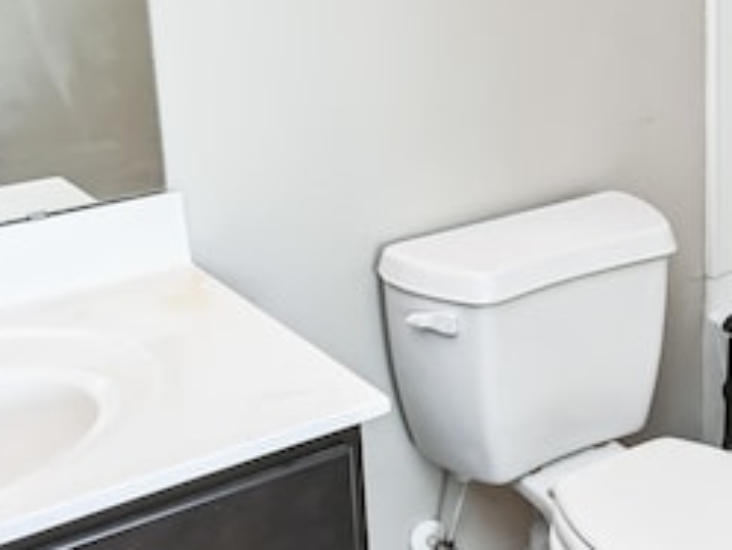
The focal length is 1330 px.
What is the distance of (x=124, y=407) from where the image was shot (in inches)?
59.9

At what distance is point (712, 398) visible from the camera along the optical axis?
99.6 inches

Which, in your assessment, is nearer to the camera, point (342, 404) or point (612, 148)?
point (342, 404)

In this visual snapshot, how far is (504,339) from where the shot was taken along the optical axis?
2.03m

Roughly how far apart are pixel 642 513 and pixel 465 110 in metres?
0.68

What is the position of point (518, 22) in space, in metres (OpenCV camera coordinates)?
(0.24, -0.41, 2.12)

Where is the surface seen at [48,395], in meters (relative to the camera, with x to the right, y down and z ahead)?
(-0.36, 0.13, 1.64)

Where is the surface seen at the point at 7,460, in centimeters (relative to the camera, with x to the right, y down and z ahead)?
(-40, 20, 162)

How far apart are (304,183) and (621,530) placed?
68 cm

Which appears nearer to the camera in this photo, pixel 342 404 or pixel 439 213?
pixel 342 404

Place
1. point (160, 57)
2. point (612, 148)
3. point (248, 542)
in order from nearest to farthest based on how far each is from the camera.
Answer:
point (248, 542) < point (160, 57) < point (612, 148)

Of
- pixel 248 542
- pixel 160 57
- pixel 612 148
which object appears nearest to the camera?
pixel 248 542

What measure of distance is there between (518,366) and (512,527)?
1.57 ft

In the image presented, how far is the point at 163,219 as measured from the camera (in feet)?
6.24

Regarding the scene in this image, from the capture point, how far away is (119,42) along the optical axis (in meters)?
1.85

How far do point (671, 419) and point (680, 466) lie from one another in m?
0.53

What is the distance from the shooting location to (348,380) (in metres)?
1.52

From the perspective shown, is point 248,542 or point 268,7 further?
point 268,7

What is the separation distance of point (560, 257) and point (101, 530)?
90cm

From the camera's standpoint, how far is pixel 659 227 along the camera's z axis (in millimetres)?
2127

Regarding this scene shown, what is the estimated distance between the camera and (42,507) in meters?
1.32

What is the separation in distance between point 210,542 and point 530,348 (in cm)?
76

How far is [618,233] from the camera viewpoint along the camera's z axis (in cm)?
209
